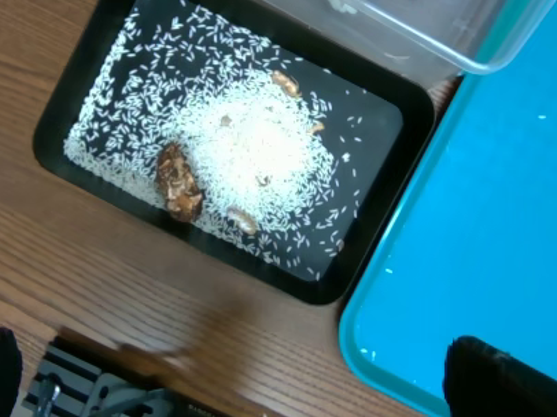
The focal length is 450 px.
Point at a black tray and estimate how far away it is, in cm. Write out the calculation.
Position in the image: (397, 110)
Opposite edges: (75, 49), (392, 208)
Span in pixels = sqrt((392 - 75)**2 + (208 - 49)**2) = 355 px
True span ~ 28.4 cm
Depth = focal length * true span / span in pixels = 450 * 28.4 / 355 = 36.0 cm
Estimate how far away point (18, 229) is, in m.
0.385
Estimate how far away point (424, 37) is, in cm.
26.6
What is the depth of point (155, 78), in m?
0.376
